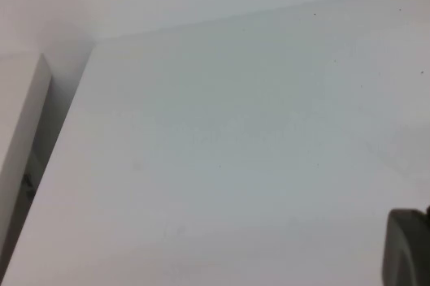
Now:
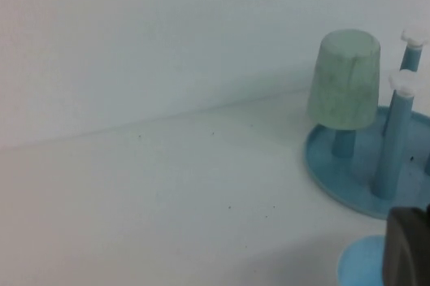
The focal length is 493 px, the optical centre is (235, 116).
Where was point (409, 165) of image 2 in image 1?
out of view
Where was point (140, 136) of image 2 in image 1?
[318, 6]
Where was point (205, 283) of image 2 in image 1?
[393, 131]
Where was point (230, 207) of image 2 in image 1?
[423, 67]
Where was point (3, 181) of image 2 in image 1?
[184, 41]
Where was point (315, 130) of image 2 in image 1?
out of view
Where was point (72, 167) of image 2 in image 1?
[248, 31]
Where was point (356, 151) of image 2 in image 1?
out of view
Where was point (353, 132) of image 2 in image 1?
out of view
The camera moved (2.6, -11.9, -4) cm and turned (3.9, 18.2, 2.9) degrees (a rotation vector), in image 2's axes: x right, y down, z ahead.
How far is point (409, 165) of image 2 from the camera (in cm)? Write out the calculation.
Match in image 1: out of view, so can't triangulate
Depth by eye ≈ 57.4 cm
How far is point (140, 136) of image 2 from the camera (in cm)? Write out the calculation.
Match in image 1: (318, 6)
Lens distortion: small
With the camera's turn undone = (318, 6) rotated by (-3.9, -18.2, -2.9) degrees = (155, 41)
Shift in y = 41 - 136 = -95 px
Pixels from centre = 41 - 116 = -75 px
Depth = (focal length · move down - pixels from centre · move ahead) / shift = (493 · (-11.9) - (-75) · (-4)) / (-95) = (-5866.7 - 300) / (-95) = -6166.7 / (-95) = 64.9 cm
